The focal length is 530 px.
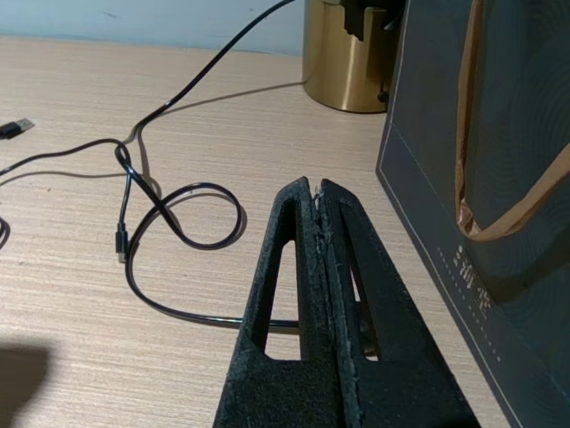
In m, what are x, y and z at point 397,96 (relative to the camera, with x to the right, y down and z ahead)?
(0.089, -0.093, 0.425)

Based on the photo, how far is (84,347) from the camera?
1.136 feet

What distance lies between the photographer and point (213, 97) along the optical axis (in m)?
0.581

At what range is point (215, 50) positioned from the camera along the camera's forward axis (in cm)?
65.8

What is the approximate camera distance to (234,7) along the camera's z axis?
0.629 m

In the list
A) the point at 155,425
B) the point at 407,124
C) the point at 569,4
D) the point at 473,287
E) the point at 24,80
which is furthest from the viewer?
the point at 24,80

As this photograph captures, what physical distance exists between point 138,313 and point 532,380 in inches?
9.94

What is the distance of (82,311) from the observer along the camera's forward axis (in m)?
0.368

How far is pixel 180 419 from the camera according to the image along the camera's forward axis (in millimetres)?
313

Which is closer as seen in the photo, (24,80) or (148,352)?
(148,352)

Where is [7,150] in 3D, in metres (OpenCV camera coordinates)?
(-0.264, -0.060, 0.496)

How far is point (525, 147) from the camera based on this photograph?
0.884ft

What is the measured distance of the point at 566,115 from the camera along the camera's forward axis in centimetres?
23.9

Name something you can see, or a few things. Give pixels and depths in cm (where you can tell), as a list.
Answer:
- looped black lamp cord (186,221)
- wooden desk (69,379): 32.8 cm

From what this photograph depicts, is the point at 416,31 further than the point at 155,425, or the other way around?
the point at 416,31

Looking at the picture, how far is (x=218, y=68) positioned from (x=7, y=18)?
0.937 ft

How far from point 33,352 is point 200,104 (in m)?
0.316

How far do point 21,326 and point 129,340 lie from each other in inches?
2.97
